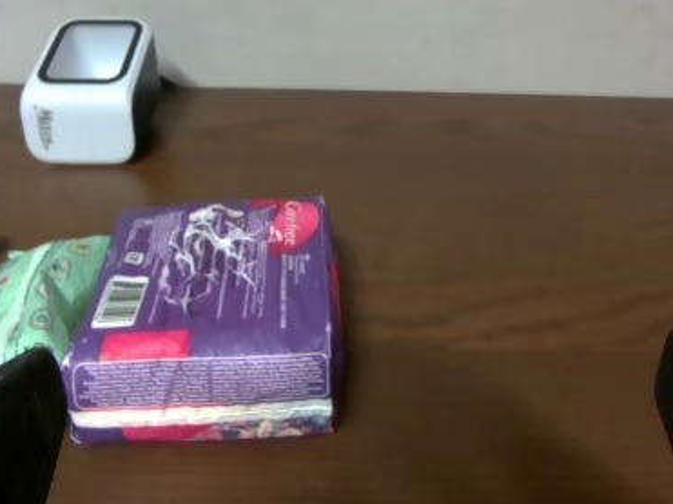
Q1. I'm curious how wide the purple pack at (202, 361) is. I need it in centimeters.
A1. Roughly 11.2 cm.

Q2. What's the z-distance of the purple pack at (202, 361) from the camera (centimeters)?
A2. Roughly 24.2 cm.

